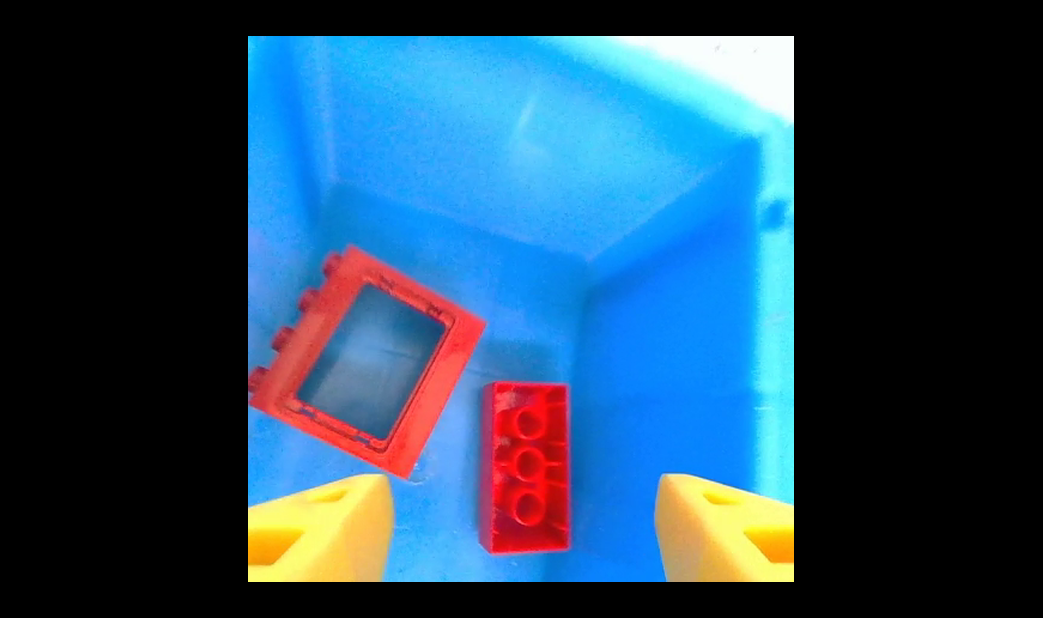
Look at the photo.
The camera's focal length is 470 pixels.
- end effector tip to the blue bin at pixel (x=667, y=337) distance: 89 mm
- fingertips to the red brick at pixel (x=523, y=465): 98 mm
